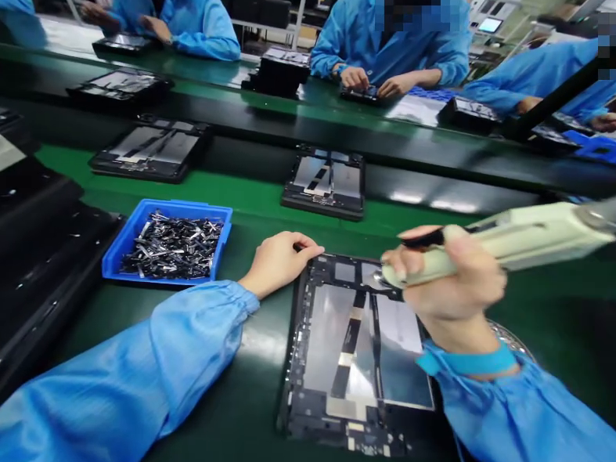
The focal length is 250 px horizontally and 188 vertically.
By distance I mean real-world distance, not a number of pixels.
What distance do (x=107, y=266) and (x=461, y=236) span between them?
331mm

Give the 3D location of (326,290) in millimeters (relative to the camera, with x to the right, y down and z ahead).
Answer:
(22, 99, 325)

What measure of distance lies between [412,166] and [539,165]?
596 millimetres

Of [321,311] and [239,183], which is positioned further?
[239,183]

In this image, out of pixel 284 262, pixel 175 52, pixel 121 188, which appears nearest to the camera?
pixel 284 262

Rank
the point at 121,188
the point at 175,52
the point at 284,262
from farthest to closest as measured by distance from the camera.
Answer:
the point at 175,52 > the point at 121,188 > the point at 284,262

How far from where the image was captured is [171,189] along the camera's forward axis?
16.43 inches

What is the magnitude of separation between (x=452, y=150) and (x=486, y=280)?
37.63 inches

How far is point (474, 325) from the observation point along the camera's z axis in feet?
0.668

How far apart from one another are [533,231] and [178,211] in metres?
0.362

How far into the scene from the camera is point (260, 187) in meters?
0.486

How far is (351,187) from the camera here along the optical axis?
1.637 feet

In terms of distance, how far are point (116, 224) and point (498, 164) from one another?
3.724ft

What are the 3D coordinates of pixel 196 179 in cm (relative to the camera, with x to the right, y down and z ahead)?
(-21.5, -13.2, 44.8)

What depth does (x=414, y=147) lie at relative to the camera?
0.963m

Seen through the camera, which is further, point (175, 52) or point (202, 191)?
point (175, 52)

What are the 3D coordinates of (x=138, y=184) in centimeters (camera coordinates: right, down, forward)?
(-30.3, -10.9, 40.2)

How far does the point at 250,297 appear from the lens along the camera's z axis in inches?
9.92

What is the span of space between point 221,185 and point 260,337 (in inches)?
13.60

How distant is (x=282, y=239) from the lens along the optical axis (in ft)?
1.052

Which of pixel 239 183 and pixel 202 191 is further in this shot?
pixel 239 183

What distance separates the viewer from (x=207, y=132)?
0.518 meters

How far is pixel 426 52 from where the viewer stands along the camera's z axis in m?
0.927
